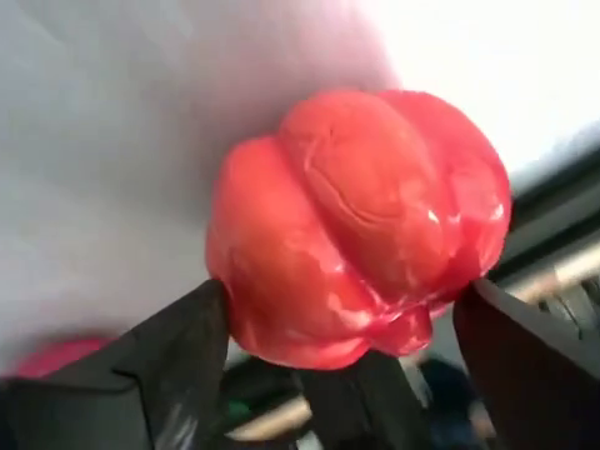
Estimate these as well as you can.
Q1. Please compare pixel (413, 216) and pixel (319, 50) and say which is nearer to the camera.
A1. pixel (413, 216)

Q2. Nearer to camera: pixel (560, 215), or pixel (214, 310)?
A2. pixel (214, 310)

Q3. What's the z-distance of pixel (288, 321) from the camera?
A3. 0.089 metres

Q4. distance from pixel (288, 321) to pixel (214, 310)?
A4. 0.017 metres

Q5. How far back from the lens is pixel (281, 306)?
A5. 0.087 metres

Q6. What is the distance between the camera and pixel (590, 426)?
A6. 0.060 metres

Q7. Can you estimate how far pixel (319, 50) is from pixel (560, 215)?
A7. 0.163 metres

